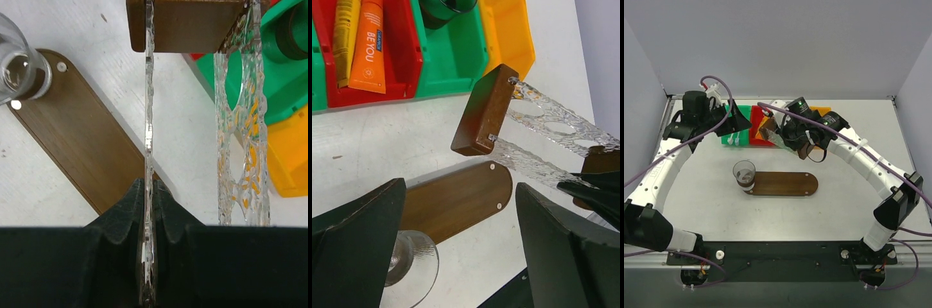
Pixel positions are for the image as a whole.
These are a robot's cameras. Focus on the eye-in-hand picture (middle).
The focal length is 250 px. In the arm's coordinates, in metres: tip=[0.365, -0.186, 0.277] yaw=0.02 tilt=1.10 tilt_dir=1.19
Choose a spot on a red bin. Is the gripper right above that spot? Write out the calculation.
Red bin: at (404, 61)
Going straight down, the gripper lands at: (354, 179)
Gap right in the image ≈ 0.046 m
Gap up in the image ≈ 0.168 m
Image right, in the arm's axes = (cos(yaw), sin(yaw)) = (cos(0.02), sin(0.02)) = (1.000, 0.020)
Image up, in the arm's axes = (-sin(yaw), cos(yaw)) = (-0.020, 1.000)
Move = gap right × image right + gap up × image up = 0.046 × (1.000, 0.020) + 0.168 × (-0.020, 1.000) = (0.043, 0.169) m
New position = tip + move = (0.365, -0.186) + (0.043, 0.169) = (0.408, -0.017) m
Distance to move = √(0.043² + 0.169²) = 0.174 m
Lined up (within 0.02 m)? 0.174 ≥ 0.02, so no
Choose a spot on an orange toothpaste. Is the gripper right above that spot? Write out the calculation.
Orange toothpaste: at (370, 43)
Going straight down, the gripper lands at: (354, 179)
Gap right in the image ≈ 0.000 m
Gap up in the image ≈ 0.179 m
Image right, in the arm's axes = (cos(yaw), sin(yaw)) = (cos(0.02), sin(0.02)) = (1.000, 0.020)
Image up, in the arm's axes = (-sin(yaw), cos(yaw)) = (-0.020, 1.000)
Move = gap right × image right + gap up × image up = 0.000 × (1.000, 0.020) + 0.179 × (-0.020, 1.000) = (-0.004, 0.179) m
New position = tip + move = (0.365, -0.186) + (-0.004, 0.179) = (0.361, -0.007) m
Distance to move = √((-0.004)² + 0.179²) = 0.179 m
Lined up (within 0.02 m)? 0.179 ≥ 0.02, so no
